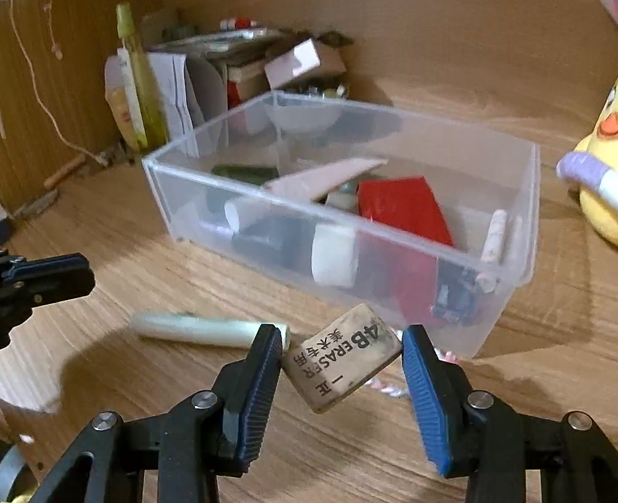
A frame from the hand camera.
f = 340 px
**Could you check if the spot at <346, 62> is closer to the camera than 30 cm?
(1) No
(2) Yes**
1

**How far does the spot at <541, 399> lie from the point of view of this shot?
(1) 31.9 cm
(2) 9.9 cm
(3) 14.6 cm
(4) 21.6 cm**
3

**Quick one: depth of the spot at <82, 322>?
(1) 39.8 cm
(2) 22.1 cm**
2

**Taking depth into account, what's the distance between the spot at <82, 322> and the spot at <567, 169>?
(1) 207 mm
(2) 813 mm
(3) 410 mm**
3

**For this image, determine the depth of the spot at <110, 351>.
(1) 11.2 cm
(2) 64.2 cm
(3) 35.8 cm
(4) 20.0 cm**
4

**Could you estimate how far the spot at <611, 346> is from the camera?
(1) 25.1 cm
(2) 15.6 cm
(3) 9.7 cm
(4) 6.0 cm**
2

